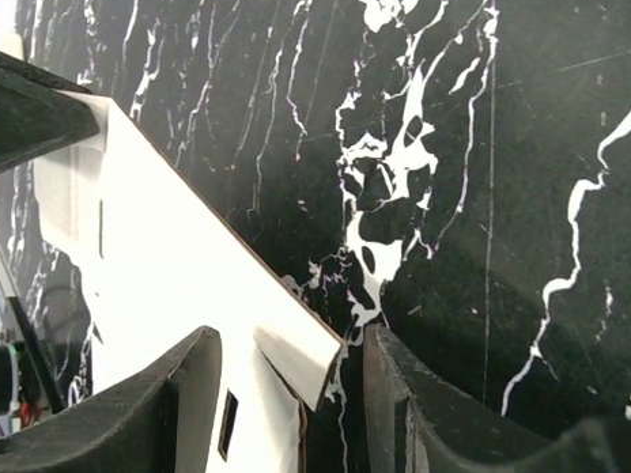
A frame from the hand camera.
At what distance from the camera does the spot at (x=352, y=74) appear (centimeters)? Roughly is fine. 21 centimetres.
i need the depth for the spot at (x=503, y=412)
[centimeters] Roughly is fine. It's roughly 15 centimetres from the lens.
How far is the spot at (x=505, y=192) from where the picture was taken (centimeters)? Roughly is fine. Looks like 15 centimetres.
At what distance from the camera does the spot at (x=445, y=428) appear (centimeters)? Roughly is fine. The camera is 8 centimetres from the spot at (x=445, y=428).
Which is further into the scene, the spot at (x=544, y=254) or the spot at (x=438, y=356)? The spot at (x=438, y=356) is the farther one.
